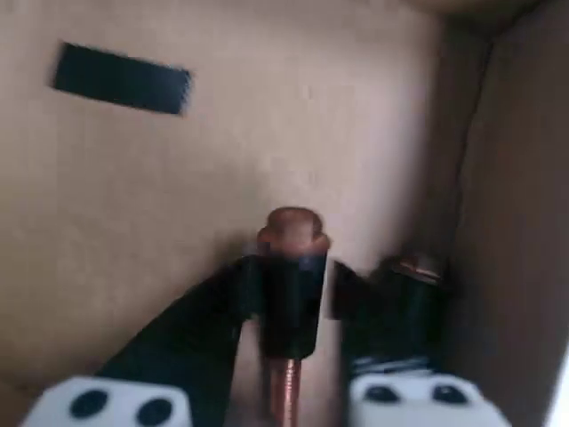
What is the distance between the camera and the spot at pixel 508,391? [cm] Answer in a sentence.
In this image, the depth of the spot at pixel 508,391 is roughly 9.8 cm.
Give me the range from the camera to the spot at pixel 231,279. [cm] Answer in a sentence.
The distance between the camera and the spot at pixel 231,279 comes out to 11.7 cm.
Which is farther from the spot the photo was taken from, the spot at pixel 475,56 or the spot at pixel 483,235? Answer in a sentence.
Of the spot at pixel 475,56 and the spot at pixel 483,235, the one with the larger depth is the spot at pixel 475,56.
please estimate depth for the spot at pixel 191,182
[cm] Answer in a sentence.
The spot at pixel 191,182 appears at a camera distance of 14.5 cm.
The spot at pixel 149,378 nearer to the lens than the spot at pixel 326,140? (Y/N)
Y
